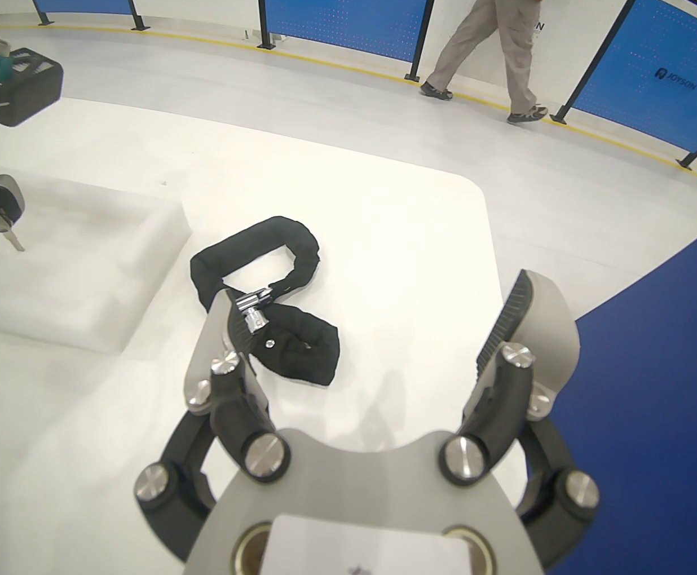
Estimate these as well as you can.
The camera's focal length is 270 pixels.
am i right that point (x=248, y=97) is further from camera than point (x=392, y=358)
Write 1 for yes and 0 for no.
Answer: 1
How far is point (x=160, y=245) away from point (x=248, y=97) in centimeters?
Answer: 215
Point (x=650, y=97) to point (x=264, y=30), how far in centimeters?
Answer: 355
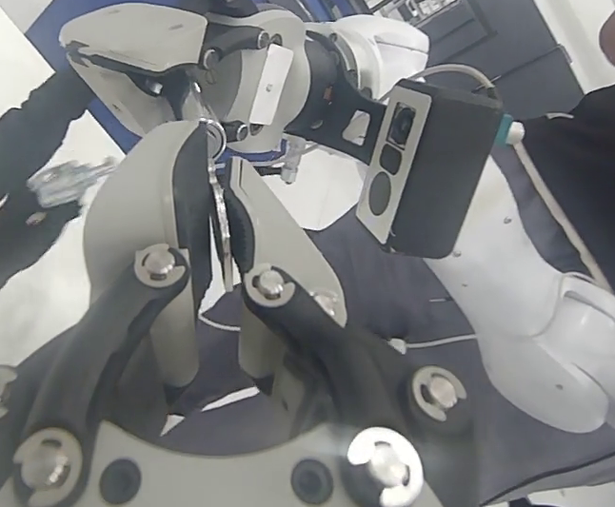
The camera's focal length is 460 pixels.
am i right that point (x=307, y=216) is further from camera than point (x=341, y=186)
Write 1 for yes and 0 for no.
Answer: 0
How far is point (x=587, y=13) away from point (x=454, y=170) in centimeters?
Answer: 672
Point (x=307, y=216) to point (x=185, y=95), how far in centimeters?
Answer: 214
